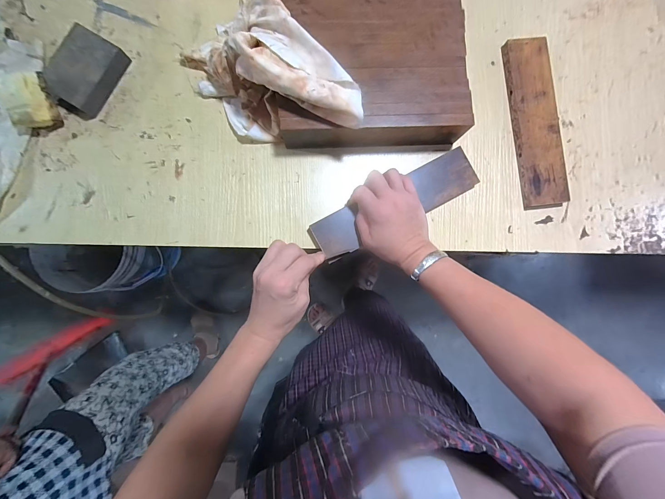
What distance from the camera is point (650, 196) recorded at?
43.6 cm

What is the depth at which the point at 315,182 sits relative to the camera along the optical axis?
0.413m

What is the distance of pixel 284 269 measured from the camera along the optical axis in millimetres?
332

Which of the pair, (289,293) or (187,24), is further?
(187,24)

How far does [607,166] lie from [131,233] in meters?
0.714

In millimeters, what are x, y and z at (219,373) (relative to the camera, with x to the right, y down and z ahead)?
(-130, 143, 324)

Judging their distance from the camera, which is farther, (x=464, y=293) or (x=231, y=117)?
(x=231, y=117)

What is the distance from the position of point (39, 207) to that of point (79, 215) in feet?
0.181

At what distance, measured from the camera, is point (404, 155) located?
416 millimetres

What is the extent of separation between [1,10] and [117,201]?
323mm

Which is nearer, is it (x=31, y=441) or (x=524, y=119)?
(x=524, y=119)

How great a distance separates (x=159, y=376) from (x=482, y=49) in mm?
1119

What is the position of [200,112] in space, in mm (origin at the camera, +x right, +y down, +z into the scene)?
(-190, -197, 405)

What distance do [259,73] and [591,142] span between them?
0.500 meters

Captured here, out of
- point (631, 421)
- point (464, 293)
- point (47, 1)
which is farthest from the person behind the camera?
point (47, 1)

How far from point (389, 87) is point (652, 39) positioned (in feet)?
1.547

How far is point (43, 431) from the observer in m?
0.577

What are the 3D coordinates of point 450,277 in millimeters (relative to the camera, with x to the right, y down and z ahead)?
(135, 33, 323)

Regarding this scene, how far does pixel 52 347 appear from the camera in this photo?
1.200 metres

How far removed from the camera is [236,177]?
1.341ft

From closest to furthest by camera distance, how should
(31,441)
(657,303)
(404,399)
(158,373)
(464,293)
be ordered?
(464,293) < (404,399) < (31,441) < (158,373) < (657,303)

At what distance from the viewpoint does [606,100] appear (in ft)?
1.457

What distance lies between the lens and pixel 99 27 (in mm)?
402
